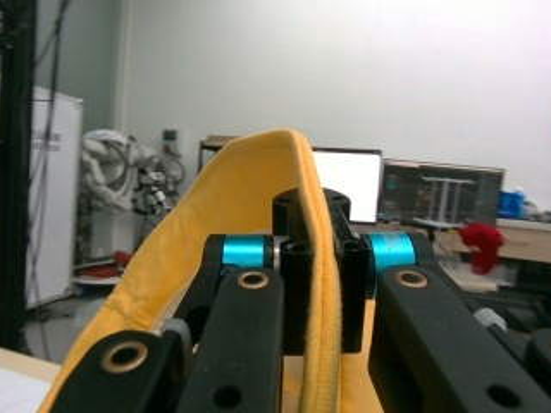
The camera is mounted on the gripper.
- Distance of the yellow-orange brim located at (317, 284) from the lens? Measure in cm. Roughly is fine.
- approx. 8 centimeters
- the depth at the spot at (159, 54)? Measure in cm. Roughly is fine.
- approx. 379 centimeters
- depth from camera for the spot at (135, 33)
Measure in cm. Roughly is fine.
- approx. 386 centimeters
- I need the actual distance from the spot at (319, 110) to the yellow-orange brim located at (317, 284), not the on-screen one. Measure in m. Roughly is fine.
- approx. 3.28 meters
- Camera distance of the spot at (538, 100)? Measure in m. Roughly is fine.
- approx. 2.71 meters
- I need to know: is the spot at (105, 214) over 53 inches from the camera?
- yep
